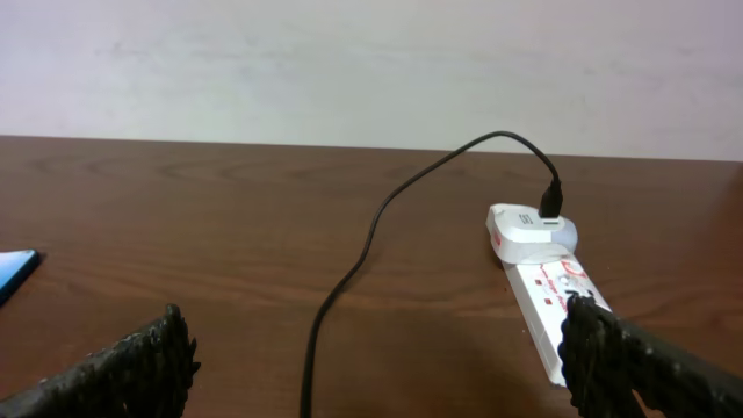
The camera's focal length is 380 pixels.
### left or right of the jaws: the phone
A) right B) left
B

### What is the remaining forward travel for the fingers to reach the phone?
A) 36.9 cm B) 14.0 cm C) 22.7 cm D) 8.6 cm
C

